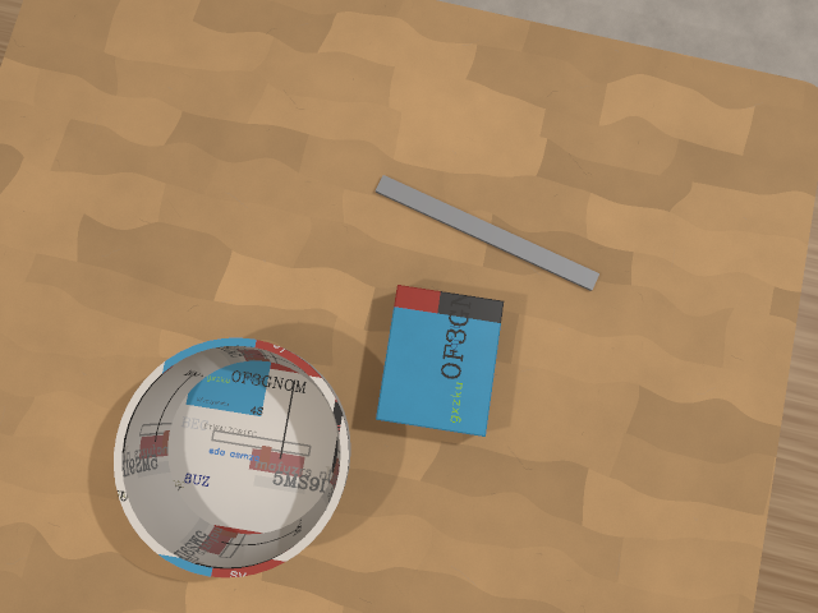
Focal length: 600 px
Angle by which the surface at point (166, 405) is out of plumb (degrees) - 13 deg
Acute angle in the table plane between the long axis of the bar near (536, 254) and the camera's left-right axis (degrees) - 25 deg
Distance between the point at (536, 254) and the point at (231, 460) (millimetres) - 220 millimetres
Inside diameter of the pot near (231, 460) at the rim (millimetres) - 112 millimetres
